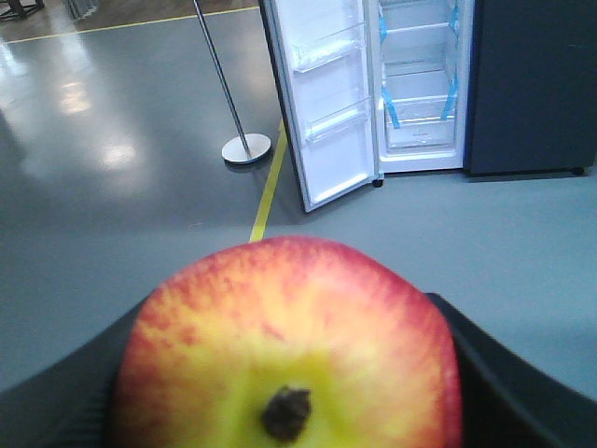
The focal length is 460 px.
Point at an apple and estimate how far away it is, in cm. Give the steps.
Position in the image: (284, 341)
Endpoints: (128, 342), (451, 342)
Apparent span = 451 - 128 = 323 px
True span ≈ 6.3 cm
Depth = focal length * true span / apparent span = 460 * 6.3 / 323 = 9.0 cm
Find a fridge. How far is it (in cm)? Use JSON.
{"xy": [371, 74], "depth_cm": 169.1}
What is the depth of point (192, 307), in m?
0.088
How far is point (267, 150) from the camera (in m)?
2.387
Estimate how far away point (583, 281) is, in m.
1.469
